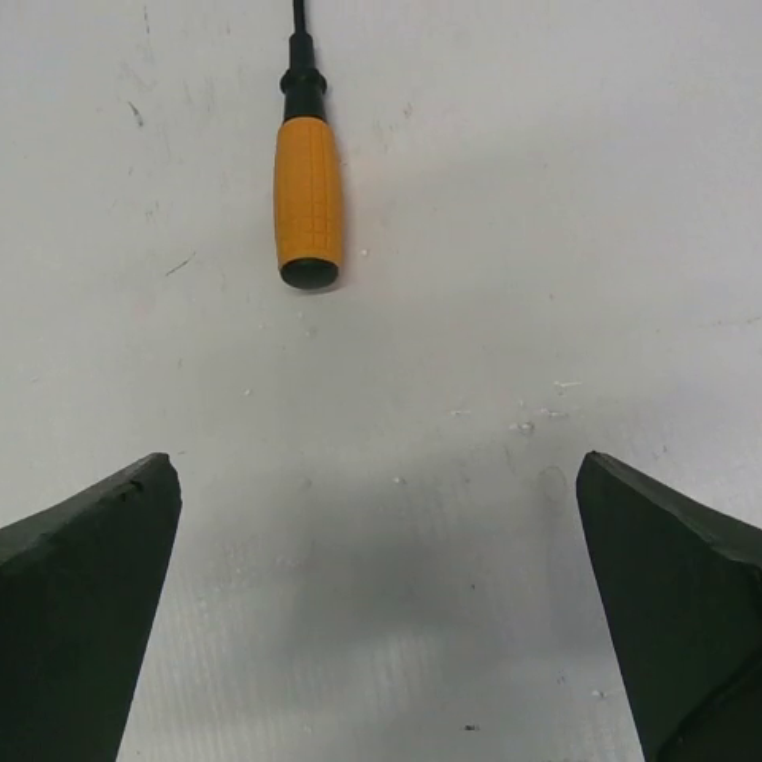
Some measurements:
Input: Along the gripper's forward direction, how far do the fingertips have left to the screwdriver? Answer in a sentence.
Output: The along-axis distance from the fingertips to the screwdriver works out to 10.1 cm.
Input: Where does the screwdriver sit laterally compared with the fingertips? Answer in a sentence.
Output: To line the gripper up with the screwdriver, it needs to move 2.3 cm left.
